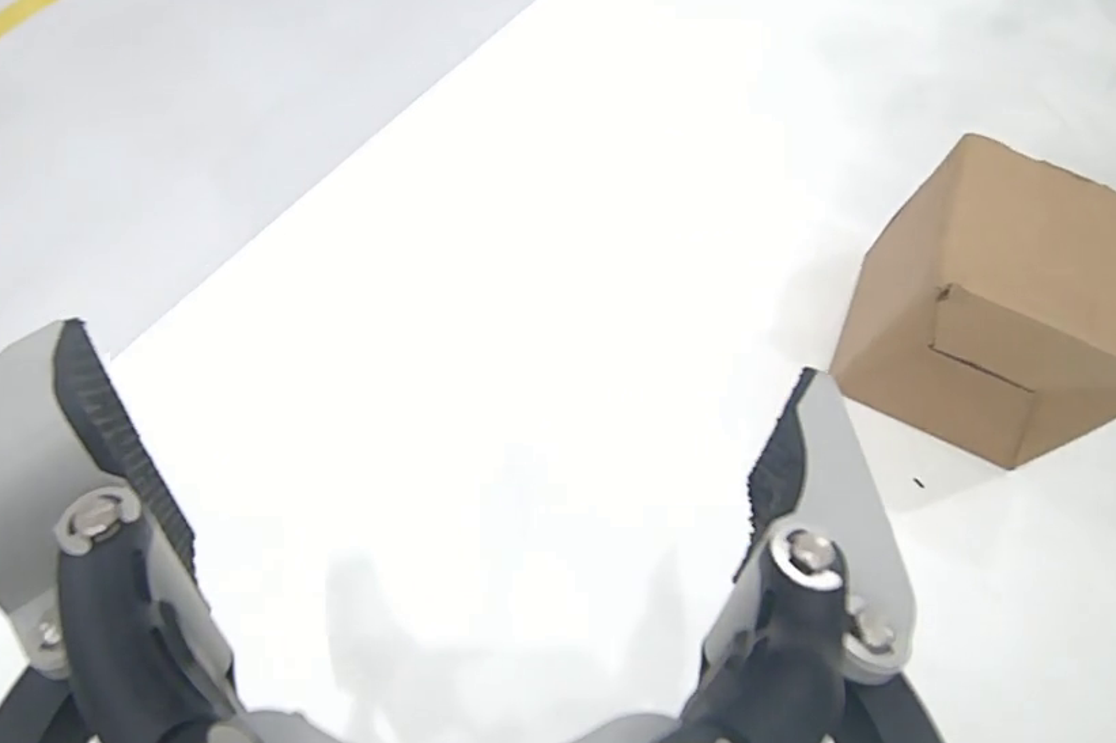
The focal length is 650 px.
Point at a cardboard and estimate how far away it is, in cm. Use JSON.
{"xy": [1012, 314], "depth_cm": 20.8}
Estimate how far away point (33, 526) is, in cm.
7.9
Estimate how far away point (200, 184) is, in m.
1.198
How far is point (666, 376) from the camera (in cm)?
27.8
